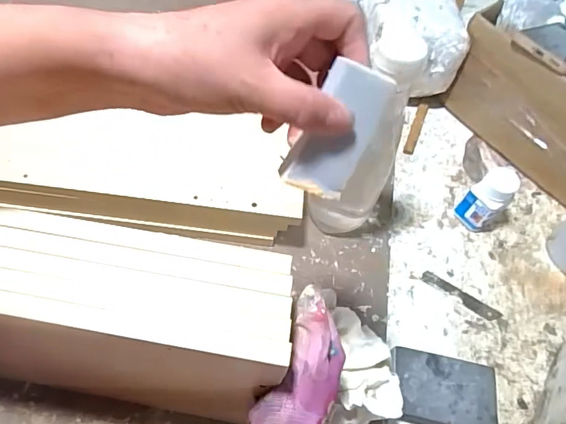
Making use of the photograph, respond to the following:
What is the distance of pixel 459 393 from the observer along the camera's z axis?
45.7 cm

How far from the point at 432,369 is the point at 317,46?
1.136 ft

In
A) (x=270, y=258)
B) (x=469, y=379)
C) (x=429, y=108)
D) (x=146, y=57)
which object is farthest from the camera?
(x=429, y=108)

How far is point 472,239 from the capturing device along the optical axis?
2.001 ft

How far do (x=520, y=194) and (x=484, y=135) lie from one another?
0.104 m

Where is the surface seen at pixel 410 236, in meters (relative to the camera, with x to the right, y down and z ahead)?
(0.154, 0.034, 0.598)

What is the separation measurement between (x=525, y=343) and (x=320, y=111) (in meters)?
0.431

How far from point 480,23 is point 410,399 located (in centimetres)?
48.8

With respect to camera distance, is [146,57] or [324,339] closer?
[146,57]

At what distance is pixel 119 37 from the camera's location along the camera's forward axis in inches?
8.81

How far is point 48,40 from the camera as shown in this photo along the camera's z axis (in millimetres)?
224

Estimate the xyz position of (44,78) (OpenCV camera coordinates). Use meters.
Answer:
(-0.124, -0.068, 0.229)

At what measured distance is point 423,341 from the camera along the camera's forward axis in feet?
1.680

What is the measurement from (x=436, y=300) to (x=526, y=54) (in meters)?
0.312

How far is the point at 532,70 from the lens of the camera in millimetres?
623

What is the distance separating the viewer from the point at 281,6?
0.238m

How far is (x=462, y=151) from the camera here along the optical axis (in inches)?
27.41

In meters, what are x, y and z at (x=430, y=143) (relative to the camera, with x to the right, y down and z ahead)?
(0.202, -0.090, 0.701)

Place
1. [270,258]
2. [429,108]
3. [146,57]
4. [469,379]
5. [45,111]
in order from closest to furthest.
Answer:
[146,57]
[45,111]
[270,258]
[469,379]
[429,108]

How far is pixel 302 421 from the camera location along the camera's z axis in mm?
285

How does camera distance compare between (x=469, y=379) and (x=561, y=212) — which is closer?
(x=469, y=379)

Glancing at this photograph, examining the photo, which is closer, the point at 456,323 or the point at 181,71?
the point at 181,71

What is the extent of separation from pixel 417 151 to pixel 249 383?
0.483 metres
